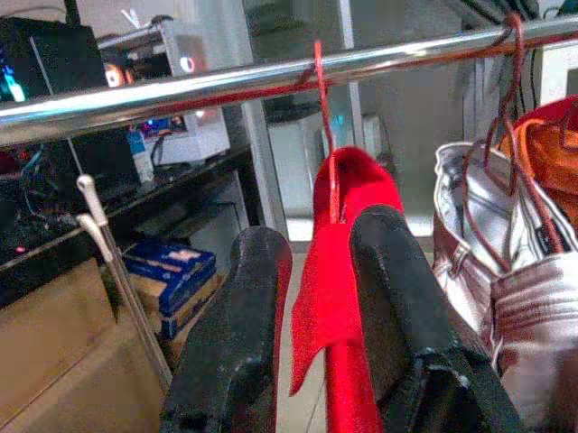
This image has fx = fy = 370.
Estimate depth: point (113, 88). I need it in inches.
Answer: Maybe 8.3 in.
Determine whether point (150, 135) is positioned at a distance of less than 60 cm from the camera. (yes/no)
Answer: no
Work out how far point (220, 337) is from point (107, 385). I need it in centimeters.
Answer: 93.0 cm
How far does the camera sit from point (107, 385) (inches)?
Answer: It's roughly 32.4 in from the lens.
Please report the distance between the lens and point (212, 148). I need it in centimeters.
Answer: Depth: 125.2 cm.
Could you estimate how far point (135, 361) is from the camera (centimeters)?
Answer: Point (135, 361) sits about 88.9 cm away.
